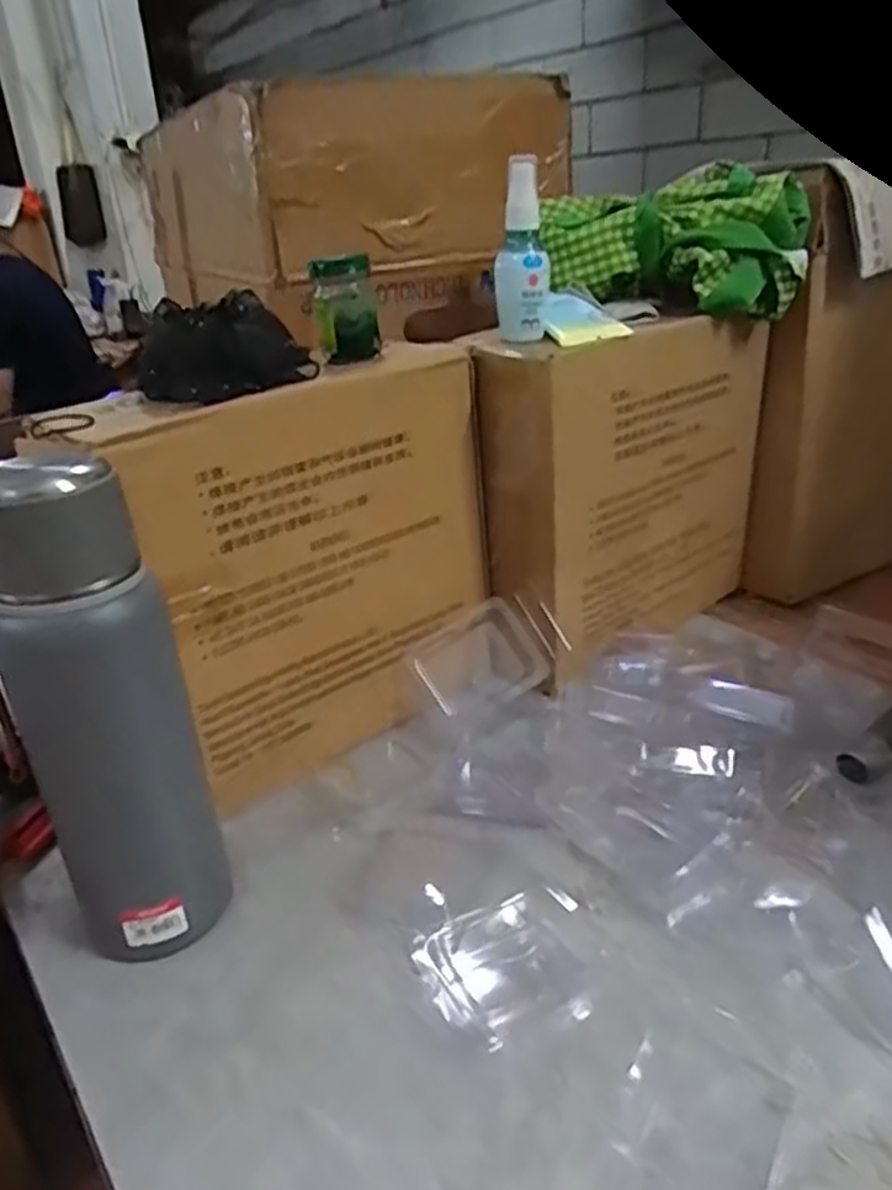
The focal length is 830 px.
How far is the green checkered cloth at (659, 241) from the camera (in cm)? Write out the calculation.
Edges: (539, 234), (807, 245)
Actual span ≈ 22.2 cm
Span in the image = √((807 - 539)² + (245 - 234)²) = 268 px
Depth = focal length × actual span / span in the image = 830 × 22.2 / 268 = 68.8 cm
